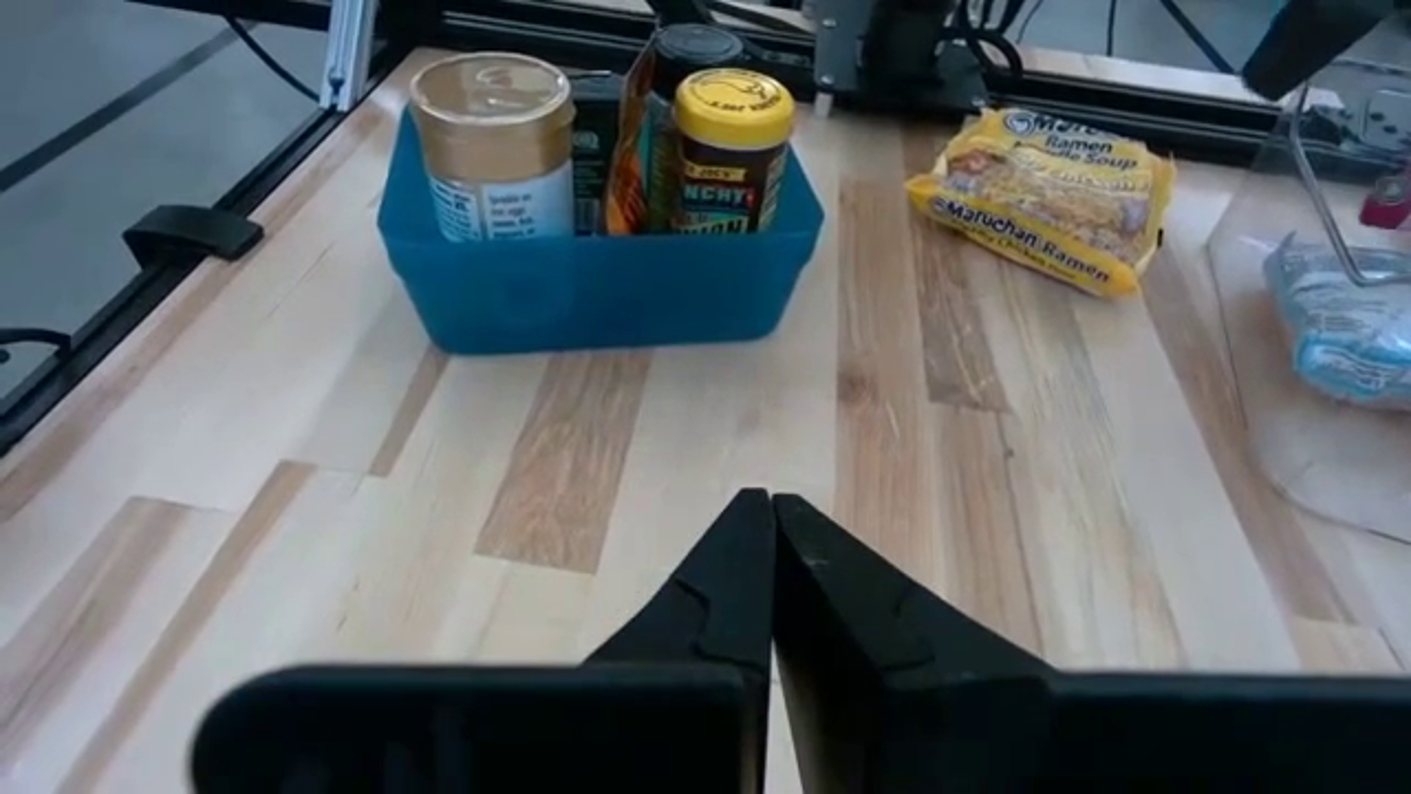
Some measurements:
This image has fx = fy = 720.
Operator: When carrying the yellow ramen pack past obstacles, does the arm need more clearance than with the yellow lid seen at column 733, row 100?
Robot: yes
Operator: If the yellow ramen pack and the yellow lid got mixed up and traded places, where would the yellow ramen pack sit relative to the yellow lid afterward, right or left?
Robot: left
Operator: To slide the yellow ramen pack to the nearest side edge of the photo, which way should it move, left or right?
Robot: right
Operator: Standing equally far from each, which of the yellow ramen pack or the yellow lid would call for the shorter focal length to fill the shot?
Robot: the yellow ramen pack
